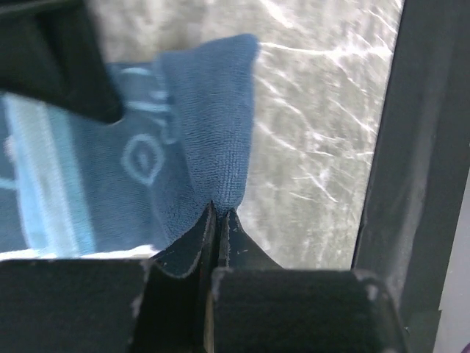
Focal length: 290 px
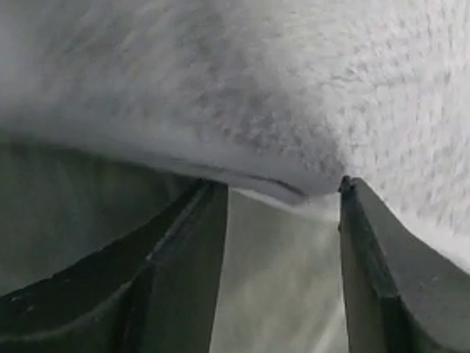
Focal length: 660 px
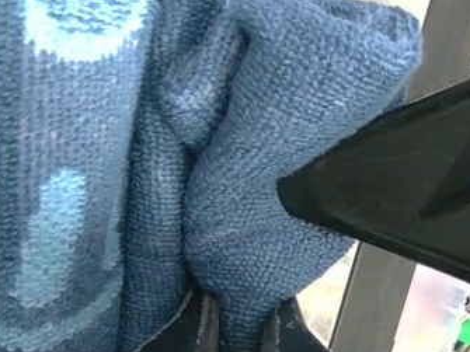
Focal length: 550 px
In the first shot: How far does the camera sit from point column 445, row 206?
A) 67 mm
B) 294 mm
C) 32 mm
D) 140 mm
B) 294 mm
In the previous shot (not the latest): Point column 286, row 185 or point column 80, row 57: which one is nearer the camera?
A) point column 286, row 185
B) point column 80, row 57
B) point column 80, row 57
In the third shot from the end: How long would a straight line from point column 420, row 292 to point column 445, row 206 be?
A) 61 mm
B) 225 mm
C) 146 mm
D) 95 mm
D) 95 mm
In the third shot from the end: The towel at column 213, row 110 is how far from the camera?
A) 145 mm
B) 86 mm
A) 145 mm
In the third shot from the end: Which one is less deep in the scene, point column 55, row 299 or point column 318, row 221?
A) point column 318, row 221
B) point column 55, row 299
B) point column 55, row 299
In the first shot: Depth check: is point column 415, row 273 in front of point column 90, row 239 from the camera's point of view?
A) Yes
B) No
B) No
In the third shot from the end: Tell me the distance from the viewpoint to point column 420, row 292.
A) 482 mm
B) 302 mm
B) 302 mm
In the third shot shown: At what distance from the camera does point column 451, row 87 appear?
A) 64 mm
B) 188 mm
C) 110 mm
C) 110 mm
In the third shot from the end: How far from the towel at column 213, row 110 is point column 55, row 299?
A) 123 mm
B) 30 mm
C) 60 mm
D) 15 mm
A) 123 mm
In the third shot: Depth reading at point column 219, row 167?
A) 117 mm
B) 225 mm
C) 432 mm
A) 117 mm
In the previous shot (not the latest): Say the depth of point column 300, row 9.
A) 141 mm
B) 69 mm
A) 141 mm
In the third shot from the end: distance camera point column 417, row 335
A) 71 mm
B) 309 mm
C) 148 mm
B) 309 mm
